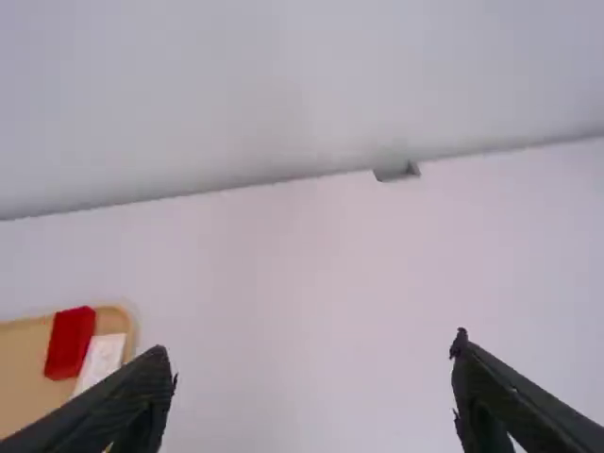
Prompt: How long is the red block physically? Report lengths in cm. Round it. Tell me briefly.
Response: It's about 7 cm long.

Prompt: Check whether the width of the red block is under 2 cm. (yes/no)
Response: No.

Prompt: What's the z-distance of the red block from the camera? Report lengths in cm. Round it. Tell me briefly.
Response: Close to 35 cm.

